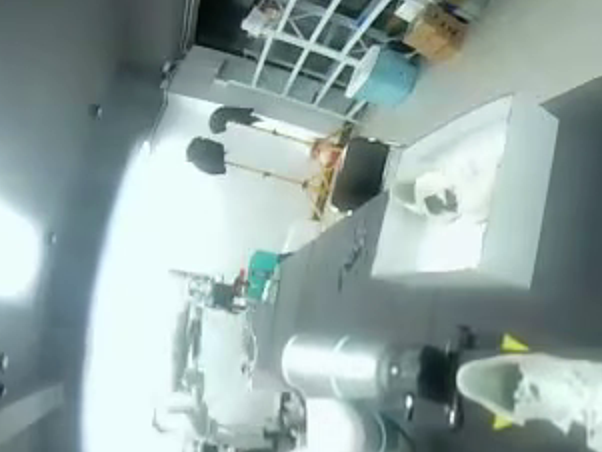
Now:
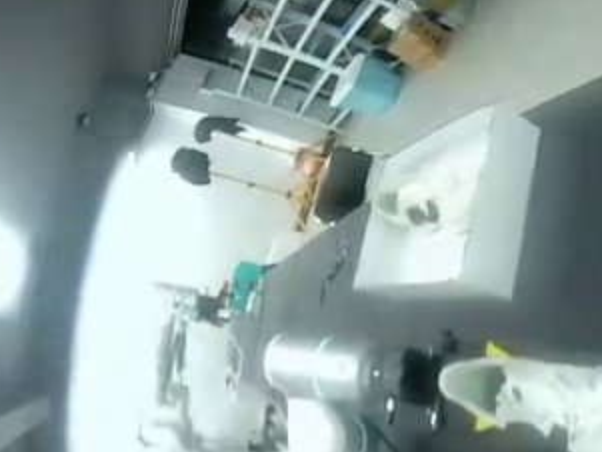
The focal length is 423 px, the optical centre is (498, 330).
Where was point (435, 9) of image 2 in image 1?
[450, 1]
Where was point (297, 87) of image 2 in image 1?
[312, 77]
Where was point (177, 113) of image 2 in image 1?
[191, 103]
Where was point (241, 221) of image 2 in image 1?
[256, 210]
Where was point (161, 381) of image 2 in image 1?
[176, 367]
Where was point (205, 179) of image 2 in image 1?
[220, 168]
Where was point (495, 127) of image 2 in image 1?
[513, 117]
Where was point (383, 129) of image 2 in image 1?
[399, 119]
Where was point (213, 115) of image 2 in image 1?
[227, 105]
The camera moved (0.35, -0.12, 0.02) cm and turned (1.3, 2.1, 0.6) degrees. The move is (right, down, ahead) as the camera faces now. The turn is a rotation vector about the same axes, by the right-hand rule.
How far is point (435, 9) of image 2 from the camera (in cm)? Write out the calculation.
In image 1: (450, 1)
Lens distortion: too large to triangulate
Depth by eye ≈ 252.2 cm
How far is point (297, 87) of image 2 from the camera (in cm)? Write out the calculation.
In image 1: (312, 77)
Lens distortion: too large to triangulate
Depth by eye ≈ 403.6 cm
